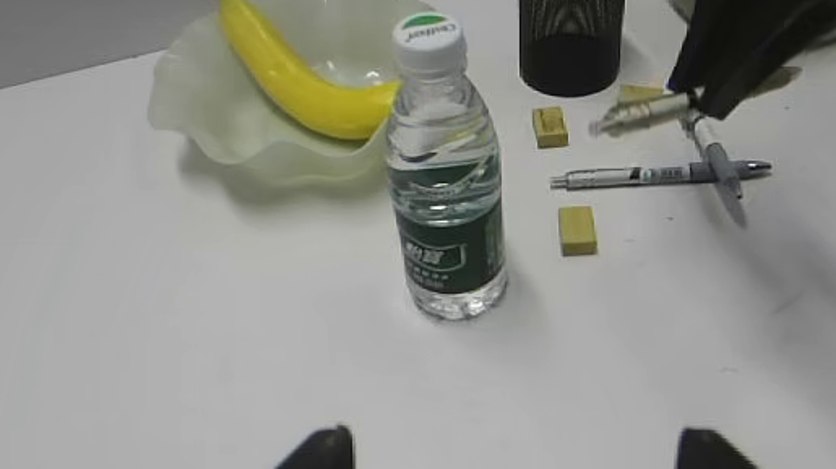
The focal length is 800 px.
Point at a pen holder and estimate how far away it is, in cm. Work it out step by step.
Position in the image: (573, 2)
Endpoints: (518, 7), (624, 7)
Size in pixels = 624 - 518 = 106 px
Physical size ~ 7.4 cm
Distance = focal length * physical size / size in pixels = 800 * 7.4 / 106 = 55.8 cm
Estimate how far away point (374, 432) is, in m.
0.407
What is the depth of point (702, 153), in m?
0.545
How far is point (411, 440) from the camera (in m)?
0.403
